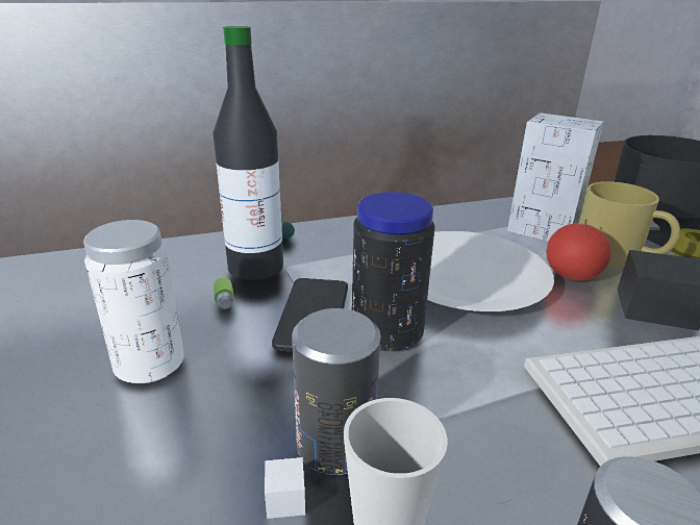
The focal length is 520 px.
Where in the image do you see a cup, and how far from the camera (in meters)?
(396, 450), 0.373 meters

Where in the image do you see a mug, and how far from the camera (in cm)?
[625,218], 69.4 cm

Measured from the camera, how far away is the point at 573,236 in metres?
0.66

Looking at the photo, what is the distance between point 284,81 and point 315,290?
0.54 meters

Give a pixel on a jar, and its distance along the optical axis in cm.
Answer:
(393, 265), 50.2 cm

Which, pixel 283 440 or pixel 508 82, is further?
pixel 508 82

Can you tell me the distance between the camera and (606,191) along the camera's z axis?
765 millimetres

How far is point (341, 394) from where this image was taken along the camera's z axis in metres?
0.38

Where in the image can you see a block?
(284, 488)

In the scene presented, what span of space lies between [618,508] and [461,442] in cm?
21.1

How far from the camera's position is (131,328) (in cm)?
47.2

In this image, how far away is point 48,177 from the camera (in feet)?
3.15

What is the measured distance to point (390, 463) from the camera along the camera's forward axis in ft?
1.24

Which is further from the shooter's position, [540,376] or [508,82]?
[508,82]

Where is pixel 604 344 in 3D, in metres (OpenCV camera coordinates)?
(0.278, 0.089, 0.578)

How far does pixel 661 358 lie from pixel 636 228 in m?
0.23

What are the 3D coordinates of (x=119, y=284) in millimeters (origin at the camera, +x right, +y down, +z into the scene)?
(-199, 19, 449)

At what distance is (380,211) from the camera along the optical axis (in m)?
0.50

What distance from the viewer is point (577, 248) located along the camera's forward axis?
0.66 m

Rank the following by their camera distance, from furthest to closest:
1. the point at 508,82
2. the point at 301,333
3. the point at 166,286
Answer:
the point at 508,82
the point at 166,286
the point at 301,333

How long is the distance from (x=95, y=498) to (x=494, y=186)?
3.638 ft
